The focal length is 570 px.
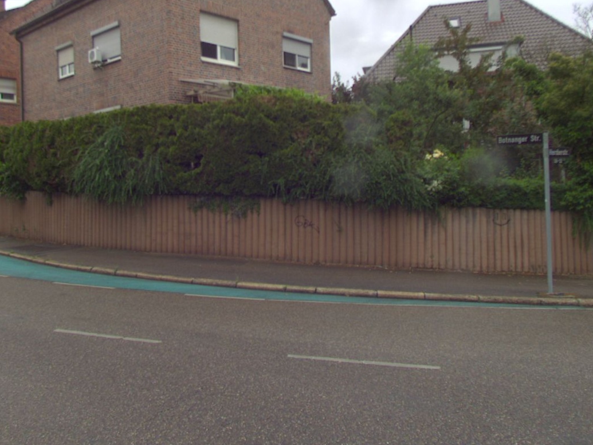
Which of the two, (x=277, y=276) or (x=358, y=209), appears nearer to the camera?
(x=277, y=276)

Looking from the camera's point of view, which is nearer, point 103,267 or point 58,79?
point 103,267

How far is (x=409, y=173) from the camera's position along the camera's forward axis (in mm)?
14068

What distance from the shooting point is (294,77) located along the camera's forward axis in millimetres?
22188

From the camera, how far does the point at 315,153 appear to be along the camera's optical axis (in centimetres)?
1415

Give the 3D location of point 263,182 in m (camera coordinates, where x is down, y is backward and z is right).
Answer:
(-1.00, -14.40, -0.85)

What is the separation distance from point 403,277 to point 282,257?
3325 mm

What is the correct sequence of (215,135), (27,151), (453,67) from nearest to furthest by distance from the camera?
(215,135)
(27,151)
(453,67)

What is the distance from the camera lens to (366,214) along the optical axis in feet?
47.8

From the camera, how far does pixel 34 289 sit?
1018cm

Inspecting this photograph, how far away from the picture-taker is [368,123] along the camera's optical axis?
14.2m

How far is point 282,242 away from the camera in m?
14.8

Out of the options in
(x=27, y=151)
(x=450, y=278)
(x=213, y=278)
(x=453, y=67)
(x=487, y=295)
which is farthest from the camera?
(x=453, y=67)

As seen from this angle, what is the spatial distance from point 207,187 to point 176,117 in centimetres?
202

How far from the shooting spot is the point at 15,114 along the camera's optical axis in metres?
29.3

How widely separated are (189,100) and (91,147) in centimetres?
392

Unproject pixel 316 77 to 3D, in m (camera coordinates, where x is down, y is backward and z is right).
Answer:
(-5.77, -23.33, 0.79)

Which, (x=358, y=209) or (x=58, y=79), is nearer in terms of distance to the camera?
(x=358, y=209)

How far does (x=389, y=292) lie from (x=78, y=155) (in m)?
9.96

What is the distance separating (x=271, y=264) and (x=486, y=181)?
5700 millimetres

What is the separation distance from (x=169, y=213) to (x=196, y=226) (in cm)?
88

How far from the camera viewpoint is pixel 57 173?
54.4 feet

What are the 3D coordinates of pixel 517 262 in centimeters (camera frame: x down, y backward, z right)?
(95, -1479, 543)
